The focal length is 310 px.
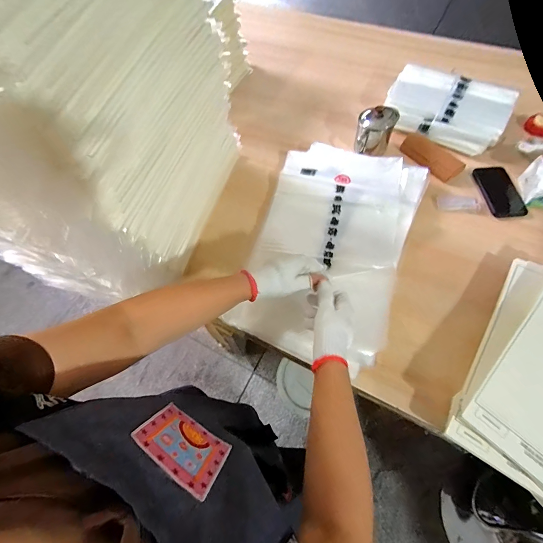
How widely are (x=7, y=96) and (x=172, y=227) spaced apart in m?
0.326

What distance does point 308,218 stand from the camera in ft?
2.338

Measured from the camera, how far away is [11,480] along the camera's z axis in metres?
0.181

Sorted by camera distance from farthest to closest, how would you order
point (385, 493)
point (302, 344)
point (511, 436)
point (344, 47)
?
point (385, 493) → point (344, 47) → point (302, 344) → point (511, 436)

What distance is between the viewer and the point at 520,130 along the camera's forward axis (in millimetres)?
796

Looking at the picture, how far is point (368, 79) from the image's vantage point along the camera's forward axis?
38.86 inches

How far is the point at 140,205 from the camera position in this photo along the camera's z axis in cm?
46.0

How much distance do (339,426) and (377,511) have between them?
102.7 cm

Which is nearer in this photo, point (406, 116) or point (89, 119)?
point (89, 119)

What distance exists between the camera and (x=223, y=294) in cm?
47.6

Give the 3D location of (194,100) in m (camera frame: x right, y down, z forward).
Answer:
(-0.132, -0.293, 0.532)

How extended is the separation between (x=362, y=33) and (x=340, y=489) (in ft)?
4.150

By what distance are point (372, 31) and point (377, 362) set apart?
3.528 ft

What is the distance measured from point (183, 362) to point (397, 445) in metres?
0.954

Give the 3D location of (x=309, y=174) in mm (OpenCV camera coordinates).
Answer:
(95, -242, 775)

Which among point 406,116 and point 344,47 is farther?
point 344,47

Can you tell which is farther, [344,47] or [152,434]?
[344,47]

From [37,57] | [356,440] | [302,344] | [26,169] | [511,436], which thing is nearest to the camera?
[37,57]

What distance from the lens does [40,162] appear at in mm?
301

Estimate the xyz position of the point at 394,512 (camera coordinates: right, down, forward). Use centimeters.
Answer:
(43.6, 85.1, 109.8)

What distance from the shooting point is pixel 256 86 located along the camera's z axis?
998 millimetres

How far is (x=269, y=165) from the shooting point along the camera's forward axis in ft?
2.728

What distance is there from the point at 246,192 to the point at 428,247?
0.447 metres
